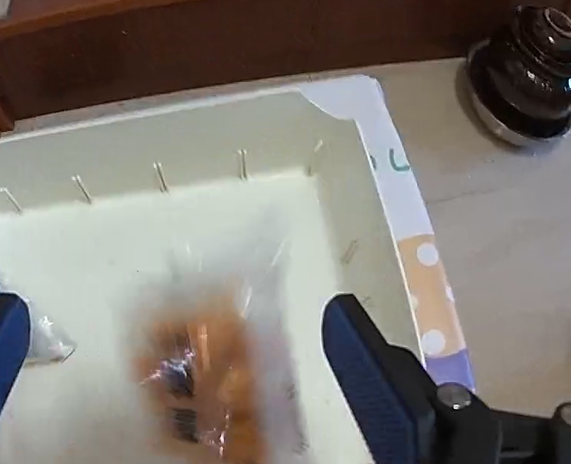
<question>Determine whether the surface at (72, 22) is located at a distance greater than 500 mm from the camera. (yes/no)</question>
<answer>yes</answer>
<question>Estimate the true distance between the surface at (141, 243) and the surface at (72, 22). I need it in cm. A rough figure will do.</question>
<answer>78</answer>
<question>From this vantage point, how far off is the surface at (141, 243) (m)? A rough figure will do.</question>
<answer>0.32</answer>
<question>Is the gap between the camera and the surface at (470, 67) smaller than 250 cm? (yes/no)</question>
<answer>yes</answer>
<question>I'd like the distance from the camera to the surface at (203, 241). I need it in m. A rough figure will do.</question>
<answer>0.32</answer>
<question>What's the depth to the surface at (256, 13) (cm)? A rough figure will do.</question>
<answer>96</answer>
